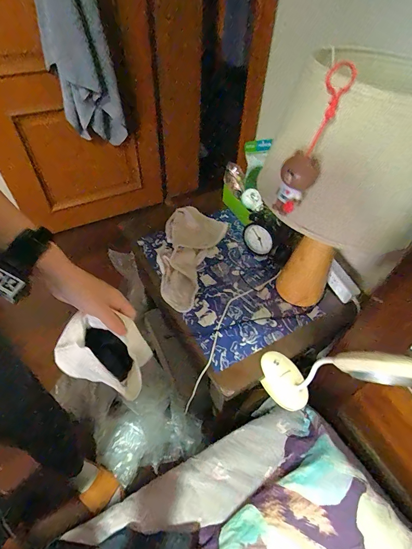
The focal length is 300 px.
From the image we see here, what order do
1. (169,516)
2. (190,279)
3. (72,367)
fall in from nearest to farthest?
1. (72,367)
2. (169,516)
3. (190,279)

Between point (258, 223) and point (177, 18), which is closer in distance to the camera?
point (258, 223)

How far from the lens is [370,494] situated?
48.7 cm

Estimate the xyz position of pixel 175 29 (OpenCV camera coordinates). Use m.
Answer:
(-0.090, -0.728, 0.903)

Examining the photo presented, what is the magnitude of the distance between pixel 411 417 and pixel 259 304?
35.8 centimetres

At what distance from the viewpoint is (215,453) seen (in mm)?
633

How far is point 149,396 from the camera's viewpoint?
1033 millimetres

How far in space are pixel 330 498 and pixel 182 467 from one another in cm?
28.8

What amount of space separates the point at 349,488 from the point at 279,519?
0.123 meters

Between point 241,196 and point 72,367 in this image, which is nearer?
point 72,367

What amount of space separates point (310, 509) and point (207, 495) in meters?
0.194

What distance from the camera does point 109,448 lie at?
1034 millimetres

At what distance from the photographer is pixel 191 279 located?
2.520 ft

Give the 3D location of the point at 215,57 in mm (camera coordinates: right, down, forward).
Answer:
(26, -631, 884)

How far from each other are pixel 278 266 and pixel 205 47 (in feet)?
2.279

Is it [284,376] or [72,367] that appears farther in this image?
[284,376]

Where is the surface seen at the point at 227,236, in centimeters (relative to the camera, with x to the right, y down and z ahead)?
(6.2, -11.2, 89.2)

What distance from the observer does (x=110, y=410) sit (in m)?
1.082

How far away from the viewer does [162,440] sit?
1.043 m

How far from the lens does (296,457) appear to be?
1.911ft

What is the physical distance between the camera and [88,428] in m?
1.048

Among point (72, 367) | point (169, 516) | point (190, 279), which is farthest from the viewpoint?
point (190, 279)

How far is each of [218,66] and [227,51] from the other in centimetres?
6.8
